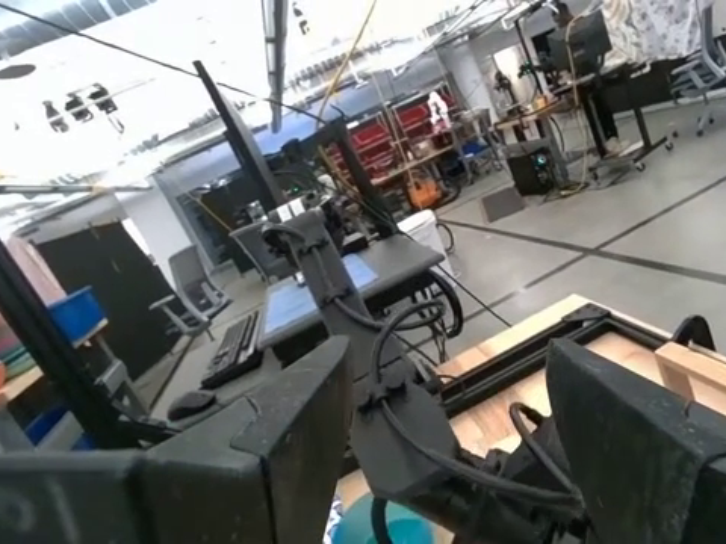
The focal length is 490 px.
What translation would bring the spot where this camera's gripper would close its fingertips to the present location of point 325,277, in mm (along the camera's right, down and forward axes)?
(-54, -15, 352)

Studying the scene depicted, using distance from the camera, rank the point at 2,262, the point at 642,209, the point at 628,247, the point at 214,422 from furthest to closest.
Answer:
the point at 642,209 > the point at 628,247 > the point at 2,262 > the point at 214,422

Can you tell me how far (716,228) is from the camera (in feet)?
9.801

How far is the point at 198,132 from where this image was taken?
5.243 metres

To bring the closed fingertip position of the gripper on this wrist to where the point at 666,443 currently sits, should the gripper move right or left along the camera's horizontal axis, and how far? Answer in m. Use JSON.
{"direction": "right", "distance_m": 0.019}

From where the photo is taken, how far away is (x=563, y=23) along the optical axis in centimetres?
506.0

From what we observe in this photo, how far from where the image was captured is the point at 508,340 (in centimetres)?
88.8

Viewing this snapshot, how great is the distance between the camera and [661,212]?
3.653m

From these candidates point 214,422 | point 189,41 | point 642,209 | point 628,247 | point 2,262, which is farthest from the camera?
point 189,41

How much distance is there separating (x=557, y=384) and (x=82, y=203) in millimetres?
5599

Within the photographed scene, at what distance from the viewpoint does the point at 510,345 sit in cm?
86.5

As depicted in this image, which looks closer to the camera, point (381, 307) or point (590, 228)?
point (381, 307)

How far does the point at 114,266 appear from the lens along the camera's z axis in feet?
14.264

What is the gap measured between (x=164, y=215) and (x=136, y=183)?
15.52 inches

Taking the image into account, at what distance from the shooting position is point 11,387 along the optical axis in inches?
80.64

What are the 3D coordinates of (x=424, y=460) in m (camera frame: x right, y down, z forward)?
(0.038, 0.115, 0.295)

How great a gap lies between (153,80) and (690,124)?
234.06 inches

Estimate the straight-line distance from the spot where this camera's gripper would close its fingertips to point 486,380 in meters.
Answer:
0.725

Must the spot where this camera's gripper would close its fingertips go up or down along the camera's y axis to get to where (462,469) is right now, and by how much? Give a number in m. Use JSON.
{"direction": "down", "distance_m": 0.099}

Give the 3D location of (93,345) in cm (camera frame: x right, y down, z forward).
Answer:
(-163.6, 44.8, 310.4)

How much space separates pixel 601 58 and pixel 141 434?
19.339 feet

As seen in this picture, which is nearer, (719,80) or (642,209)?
(642,209)

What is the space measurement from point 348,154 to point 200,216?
4189mm

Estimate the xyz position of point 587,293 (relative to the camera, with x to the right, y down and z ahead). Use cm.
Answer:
(143.1, 14.0, 298.1)

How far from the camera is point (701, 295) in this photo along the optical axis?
238.1cm

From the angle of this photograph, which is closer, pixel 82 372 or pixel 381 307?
pixel 82 372

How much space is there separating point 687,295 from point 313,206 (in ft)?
8.549
